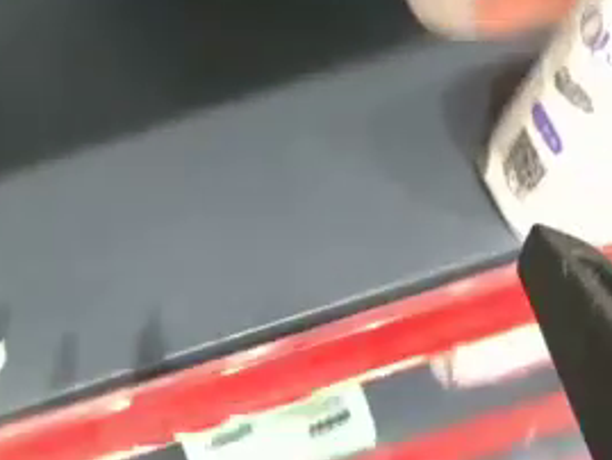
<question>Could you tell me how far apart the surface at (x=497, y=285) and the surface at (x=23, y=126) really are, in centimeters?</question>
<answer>26.7</answer>
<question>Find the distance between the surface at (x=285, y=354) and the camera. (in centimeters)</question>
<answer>35.3</answer>
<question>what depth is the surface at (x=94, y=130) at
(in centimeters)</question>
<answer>41.5</answer>
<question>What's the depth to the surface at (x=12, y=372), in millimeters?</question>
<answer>340</answer>
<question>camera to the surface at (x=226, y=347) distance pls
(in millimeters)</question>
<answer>352</answer>
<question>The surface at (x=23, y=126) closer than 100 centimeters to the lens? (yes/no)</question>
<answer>Yes</answer>
